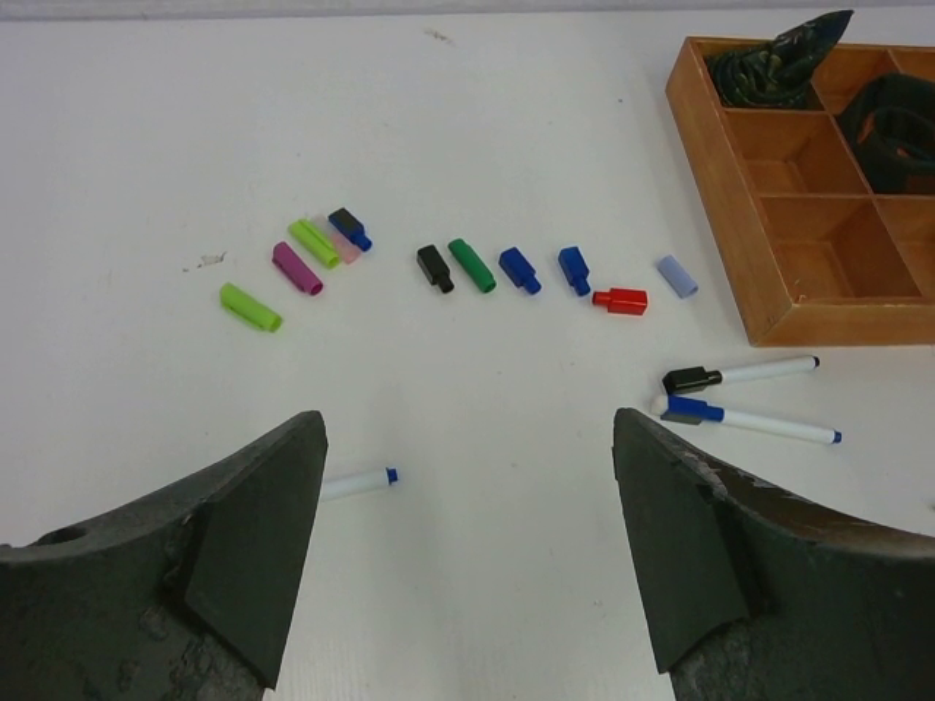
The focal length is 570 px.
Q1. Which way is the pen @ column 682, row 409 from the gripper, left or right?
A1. right

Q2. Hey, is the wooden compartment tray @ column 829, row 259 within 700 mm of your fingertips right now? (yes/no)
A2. yes

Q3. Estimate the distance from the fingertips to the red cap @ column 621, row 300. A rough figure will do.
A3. 240 mm

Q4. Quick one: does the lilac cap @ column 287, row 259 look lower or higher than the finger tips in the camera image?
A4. higher

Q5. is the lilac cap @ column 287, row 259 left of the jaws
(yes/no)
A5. yes

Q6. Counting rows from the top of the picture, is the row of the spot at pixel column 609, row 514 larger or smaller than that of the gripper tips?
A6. larger

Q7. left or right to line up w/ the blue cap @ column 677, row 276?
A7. right

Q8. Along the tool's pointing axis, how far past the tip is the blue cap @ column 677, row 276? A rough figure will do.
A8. 200 mm

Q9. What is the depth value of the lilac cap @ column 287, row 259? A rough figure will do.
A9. 360 mm

